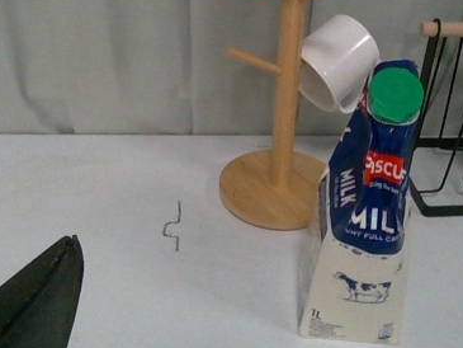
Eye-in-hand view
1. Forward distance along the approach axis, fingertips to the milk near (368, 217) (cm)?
The milk near (368, 217): 15.1 centimeters.
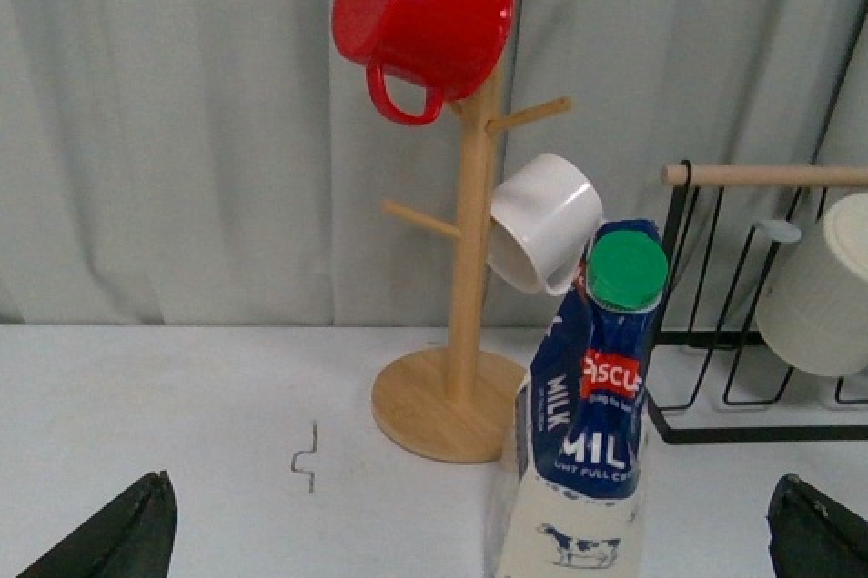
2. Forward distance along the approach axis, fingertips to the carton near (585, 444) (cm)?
The carton near (585, 444): 15.1 centimeters.
